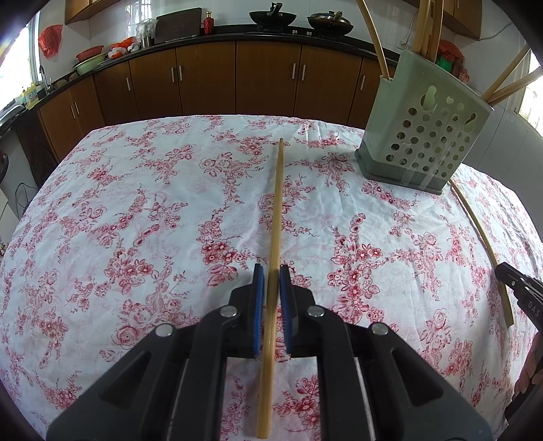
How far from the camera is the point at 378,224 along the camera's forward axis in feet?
0.550

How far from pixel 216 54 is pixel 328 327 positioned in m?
1.383

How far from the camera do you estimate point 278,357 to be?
100 millimetres

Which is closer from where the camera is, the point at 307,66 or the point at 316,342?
the point at 316,342

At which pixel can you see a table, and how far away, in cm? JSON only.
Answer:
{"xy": [102, 204], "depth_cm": 15.9}

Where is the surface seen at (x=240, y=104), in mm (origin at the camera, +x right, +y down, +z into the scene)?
(-195, -761, 1203)

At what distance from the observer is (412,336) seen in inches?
4.12

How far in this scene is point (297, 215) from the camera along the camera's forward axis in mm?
167

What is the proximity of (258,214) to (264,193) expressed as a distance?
2.5cm

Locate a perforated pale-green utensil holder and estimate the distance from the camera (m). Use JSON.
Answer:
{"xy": [427, 136], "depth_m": 0.153}

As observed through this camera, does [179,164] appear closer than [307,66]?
Yes

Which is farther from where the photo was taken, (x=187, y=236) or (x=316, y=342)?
(x=187, y=236)

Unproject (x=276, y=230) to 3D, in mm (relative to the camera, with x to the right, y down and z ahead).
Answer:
(4, 6, 151)

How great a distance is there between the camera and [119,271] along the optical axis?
121 mm

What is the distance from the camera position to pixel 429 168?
18.3 centimetres

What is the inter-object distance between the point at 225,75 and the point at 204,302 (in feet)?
4.397

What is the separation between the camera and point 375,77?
96.9 cm

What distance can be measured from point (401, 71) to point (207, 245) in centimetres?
21.6

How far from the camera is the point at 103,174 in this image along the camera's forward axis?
0.187 metres
